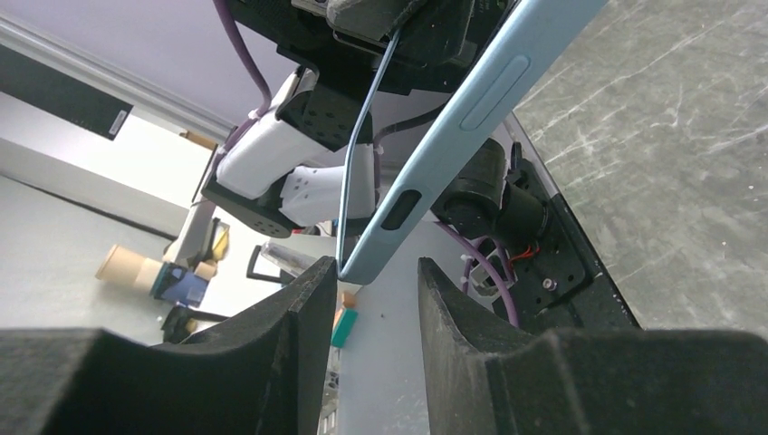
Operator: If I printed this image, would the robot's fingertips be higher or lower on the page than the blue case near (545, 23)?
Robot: lower
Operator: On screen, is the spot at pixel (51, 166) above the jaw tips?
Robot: yes
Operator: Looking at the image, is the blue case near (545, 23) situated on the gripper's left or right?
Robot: right
